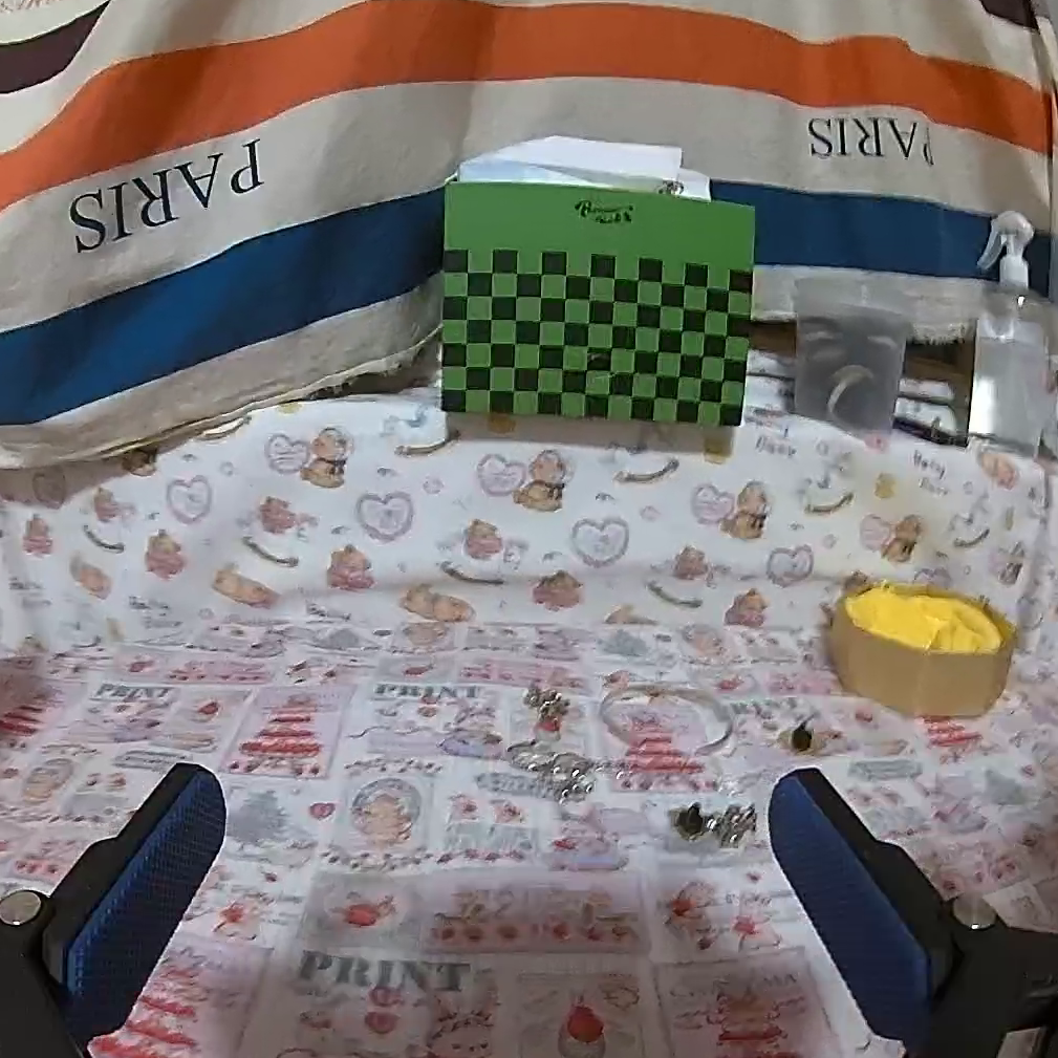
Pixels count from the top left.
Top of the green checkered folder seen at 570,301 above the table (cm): 25.8
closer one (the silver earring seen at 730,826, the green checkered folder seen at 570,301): silver earring
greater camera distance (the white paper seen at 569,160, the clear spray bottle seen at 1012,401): clear spray bottle
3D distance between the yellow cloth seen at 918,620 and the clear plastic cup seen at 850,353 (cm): 18.7
